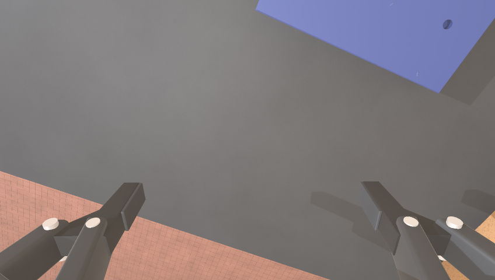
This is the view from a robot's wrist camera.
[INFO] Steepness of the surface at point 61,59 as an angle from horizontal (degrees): 0°
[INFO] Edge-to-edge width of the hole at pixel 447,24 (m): 0.004 metres
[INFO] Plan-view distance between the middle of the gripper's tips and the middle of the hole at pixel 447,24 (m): 0.110 metres
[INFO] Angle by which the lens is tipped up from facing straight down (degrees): 25°
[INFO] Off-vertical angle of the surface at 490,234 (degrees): 0°
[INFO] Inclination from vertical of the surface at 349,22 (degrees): 90°
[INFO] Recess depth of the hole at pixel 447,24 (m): 0.004 metres
